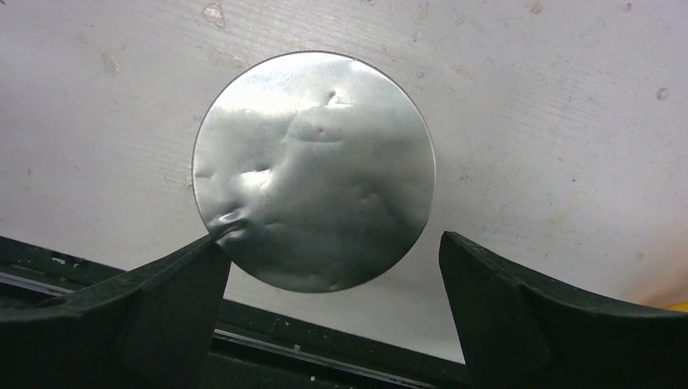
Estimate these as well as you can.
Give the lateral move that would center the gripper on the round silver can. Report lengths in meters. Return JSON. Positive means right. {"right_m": -0.006}
